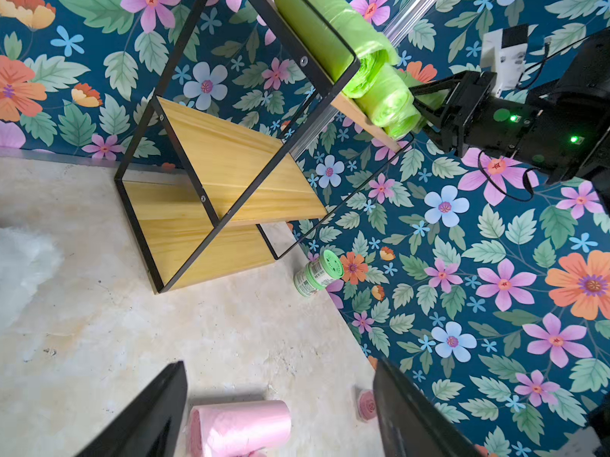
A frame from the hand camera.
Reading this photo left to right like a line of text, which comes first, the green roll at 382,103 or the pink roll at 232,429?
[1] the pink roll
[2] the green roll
[1] the pink roll
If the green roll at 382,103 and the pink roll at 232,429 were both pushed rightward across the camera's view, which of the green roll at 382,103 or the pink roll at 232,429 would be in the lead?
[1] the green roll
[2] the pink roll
[1] the green roll
